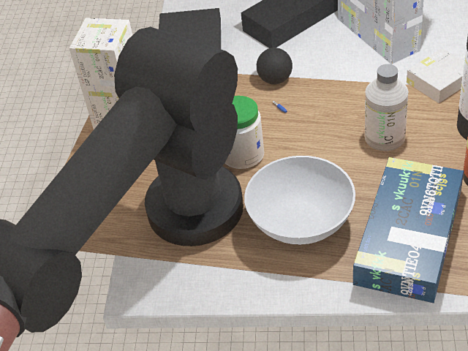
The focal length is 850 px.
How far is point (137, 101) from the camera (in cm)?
105.4
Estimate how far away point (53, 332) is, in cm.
203.3
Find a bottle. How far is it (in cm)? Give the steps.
Location: (386, 110)
Edges: (365, 107), (406, 107)
Apparent size = 406 - 365 = 41 px
True size ≈ 6.1 cm
Depth = focal length * true size / apparent size = 850 * 6.1 / 41 = 126.5 cm
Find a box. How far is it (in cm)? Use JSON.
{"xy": [437, 75], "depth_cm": 137.2}
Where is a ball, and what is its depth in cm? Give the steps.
Location: (274, 66)
Edges: (261, 53), (287, 78)
Apparent size = sqrt((287 - 261)^2 + (78 - 53)^2) = 36 px
True size ≈ 6.0 cm
Depth = focal length * true size / apparent size = 850 * 6.0 / 36 = 141.7 cm
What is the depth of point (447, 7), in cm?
154.2
